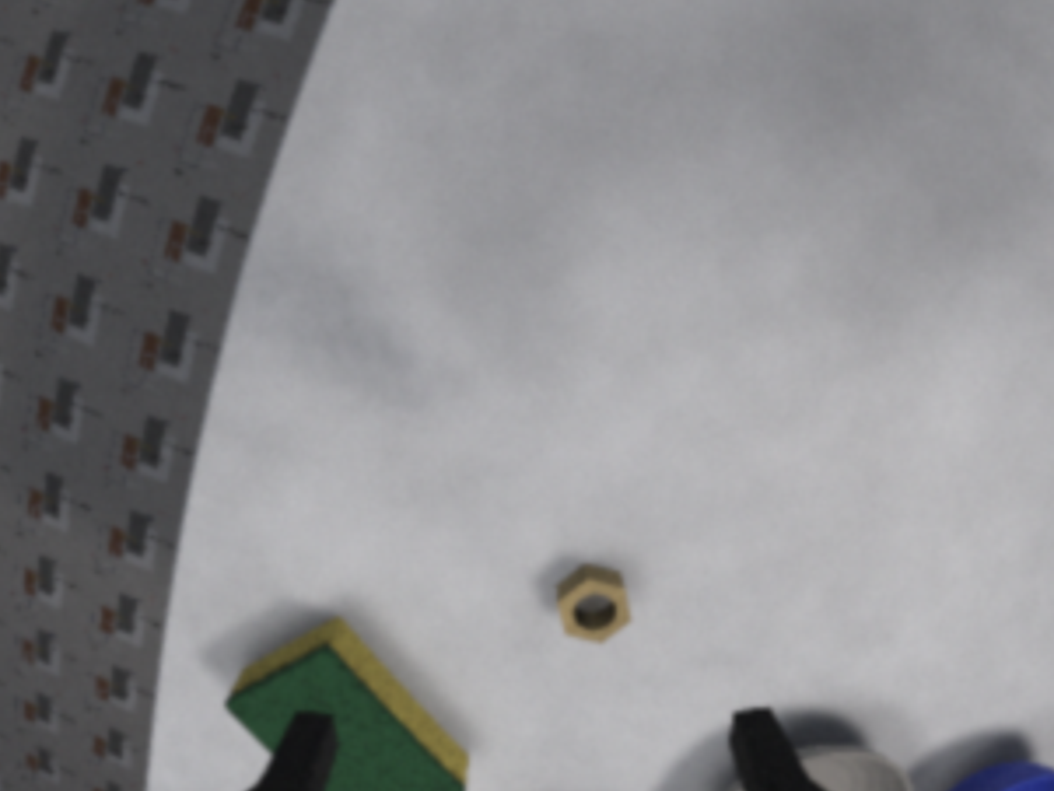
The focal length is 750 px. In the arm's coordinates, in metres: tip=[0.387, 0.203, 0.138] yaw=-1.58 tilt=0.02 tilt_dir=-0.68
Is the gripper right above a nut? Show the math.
Nut: pixel (600, 617)
Where the gripper would land: (528, 511)
Gap right in the picture ~ 0.027 m
Gap up in the picture ~ -0.045 m
Picture right, in the arm's axes = (cos(yaw), sin(yaw)) = (cos(-1.58), sin(-1.58)) = (-0.009, -1.000)
Picture up, in the arm's axes = (-sin(yaw), cos(yaw)) = (1.000, -0.009)
Move = gap right * picture right + gap up * picture up = 0.027 * (-0.009, -1.000) + (-0.045) * (1.000, -0.009) = (-0.045, -0.027) m
New position = tip + move = (0.387, 0.203) + (-0.045, -0.027) = (0.342, 0.176) m
Distance to move = sqrt((-0.045)**2 + (-0.027)**2) = 0.052 m
Lined up (within 0.02 m)? 0.052 >= 0.02, so no
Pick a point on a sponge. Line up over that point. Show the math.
Sponge: pixel (376, 726)
Where the gripper would land: (528, 511)
Gap right in the picture ~ -0.060 m
Gap up in the picture ~ -0.082 m
Picture right, in the arm's axes = (cos(yaw), sin(yaw)) = (cos(-1.58), sin(-1.58)) = (-0.009, -1.000)
Picture up, in the arm's axes = (-sin(yaw), cos(yaw)) = (1.000, -0.009)
Move = gap right * picture right + gap up * picture up = -0.060 * (-0.009, -1.000) + (-0.082) * (1.000, -0.009) = (-0.081, 0.061) m
New position = tip + move = (0.387, 0.203) + (-0.081, 0.061) = (0.306, 0.264) m
Distance to move = sqrt((-0.081)**2 + 0.061**2) = 0.101 m
Lined up before moving (within 0.02 m)? 0.101 >= 0.02, so no
